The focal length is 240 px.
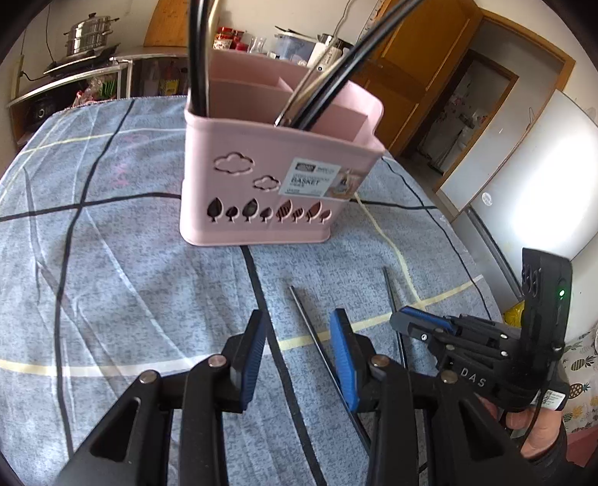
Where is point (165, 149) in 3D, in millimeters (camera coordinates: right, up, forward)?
(-162, 117, 238)

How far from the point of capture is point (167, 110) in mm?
306

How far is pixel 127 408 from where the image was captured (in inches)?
1.77

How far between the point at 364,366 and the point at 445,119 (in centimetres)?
390.5

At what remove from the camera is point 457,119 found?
2.711 metres

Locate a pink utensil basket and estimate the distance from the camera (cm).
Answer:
(277, 171), 15.4 cm

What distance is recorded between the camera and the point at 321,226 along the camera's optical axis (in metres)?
0.224

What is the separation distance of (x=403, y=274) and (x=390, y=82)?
149.7 cm

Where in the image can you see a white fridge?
(530, 176)

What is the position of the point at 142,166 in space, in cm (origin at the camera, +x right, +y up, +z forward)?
(-17.2, 8.8, 20.9)

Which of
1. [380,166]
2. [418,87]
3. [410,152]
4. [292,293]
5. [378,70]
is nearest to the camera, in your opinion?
[292,293]

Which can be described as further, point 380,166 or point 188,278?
point 380,166

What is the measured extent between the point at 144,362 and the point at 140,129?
12.03 inches

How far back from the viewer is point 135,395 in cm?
5.0

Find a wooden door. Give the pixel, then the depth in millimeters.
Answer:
[415,76], 1154 millimeters

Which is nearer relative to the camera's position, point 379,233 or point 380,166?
point 379,233

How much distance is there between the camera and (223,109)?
140 mm

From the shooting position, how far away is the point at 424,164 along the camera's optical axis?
313.3 centimetres

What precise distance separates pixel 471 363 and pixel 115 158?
37.9cm

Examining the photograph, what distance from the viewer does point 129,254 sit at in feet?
0.492
